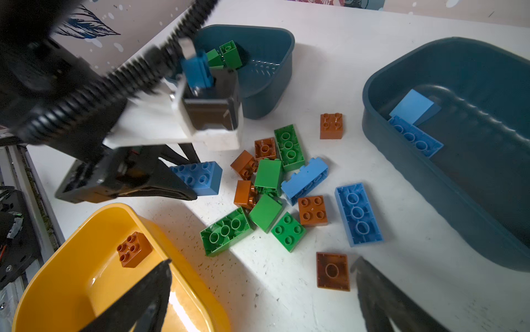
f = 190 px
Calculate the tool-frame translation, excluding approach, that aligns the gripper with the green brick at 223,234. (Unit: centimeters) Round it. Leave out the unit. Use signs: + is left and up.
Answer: (5, -10)
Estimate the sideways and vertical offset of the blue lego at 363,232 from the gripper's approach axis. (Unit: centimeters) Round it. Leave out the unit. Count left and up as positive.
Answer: (-11, -7)
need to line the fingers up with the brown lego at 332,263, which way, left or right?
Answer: right
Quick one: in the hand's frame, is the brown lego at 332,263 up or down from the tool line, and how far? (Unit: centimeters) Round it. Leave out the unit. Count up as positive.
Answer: -9
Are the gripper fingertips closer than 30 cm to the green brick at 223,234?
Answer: yes
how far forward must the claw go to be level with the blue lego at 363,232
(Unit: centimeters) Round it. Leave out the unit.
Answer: 9
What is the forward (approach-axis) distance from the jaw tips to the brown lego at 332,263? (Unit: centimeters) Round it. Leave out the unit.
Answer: 7
